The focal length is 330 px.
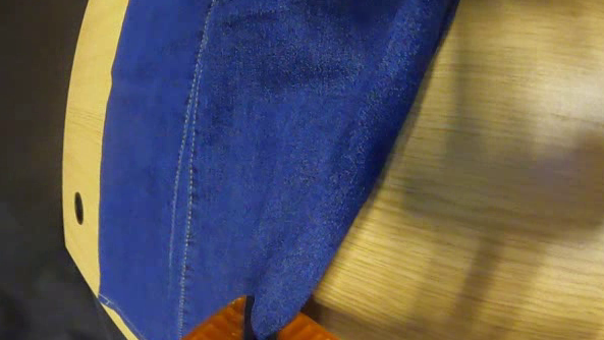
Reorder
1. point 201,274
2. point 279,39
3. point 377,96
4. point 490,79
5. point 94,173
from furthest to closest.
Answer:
1. point 94,173
2. point 201,274
3. point 279,39
4. point 377,96
5. point 490,79

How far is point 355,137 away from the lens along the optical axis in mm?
137

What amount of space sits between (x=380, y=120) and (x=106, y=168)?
0.34 m

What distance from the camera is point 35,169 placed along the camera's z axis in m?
0.50

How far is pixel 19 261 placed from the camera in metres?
0.48

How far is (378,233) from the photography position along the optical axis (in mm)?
137

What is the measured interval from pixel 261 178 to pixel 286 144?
0.092 feet

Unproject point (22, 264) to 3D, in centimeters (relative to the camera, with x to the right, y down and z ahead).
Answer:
(-59.2, 24.0, 48.3)

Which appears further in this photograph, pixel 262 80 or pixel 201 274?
pixel 201 274

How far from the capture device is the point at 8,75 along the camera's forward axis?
39.7 cm

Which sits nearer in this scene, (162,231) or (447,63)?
(447,63)

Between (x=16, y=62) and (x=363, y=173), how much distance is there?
65.7cm

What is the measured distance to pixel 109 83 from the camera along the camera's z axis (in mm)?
369

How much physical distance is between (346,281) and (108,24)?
0.52 meters

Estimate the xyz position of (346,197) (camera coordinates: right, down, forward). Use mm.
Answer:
(20, 14, 140)

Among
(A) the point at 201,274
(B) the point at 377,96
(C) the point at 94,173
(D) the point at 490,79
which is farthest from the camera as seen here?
(C) the point at 94,173

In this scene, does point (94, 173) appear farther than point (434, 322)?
Yes

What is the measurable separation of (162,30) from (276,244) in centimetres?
24.0

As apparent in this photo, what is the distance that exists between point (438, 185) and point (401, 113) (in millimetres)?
36

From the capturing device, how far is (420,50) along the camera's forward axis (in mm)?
118

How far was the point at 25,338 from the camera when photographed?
429mm

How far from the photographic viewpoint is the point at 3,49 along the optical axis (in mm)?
367

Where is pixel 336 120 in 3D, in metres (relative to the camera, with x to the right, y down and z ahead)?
(0.016, -0.025, 0.146)
